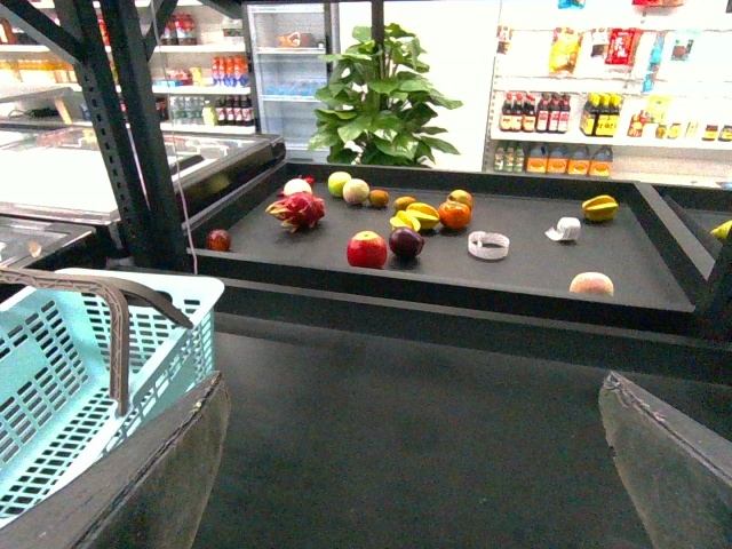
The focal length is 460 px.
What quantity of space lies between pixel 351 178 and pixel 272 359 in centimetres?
78.2

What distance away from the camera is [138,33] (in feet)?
2.52

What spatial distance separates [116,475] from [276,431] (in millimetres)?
615

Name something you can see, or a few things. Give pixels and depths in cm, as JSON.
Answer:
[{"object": "mango", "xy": [593, 284], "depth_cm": 90.9}, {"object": "white tape roll", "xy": [490, 244], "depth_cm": 113.9}]

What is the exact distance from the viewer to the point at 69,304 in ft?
2.18

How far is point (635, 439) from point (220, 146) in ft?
5.42

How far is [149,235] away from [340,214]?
1.818 feet

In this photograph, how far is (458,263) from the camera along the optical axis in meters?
1.08

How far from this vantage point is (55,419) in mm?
57

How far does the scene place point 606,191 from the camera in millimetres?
1384

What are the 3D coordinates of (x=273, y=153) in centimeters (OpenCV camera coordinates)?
(-32.3, -44.2, 158.9)

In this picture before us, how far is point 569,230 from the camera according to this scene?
3.812 ft

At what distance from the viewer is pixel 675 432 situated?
0.08m

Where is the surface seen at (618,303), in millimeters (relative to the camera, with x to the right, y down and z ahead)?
(454, 42, 815)

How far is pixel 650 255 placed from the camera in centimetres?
108.9

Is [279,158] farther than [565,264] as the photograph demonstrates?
Yes

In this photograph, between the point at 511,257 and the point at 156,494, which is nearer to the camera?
the point at 156,494

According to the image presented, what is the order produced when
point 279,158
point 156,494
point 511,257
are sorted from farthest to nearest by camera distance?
point 279,158
point 511,257
point 156,494
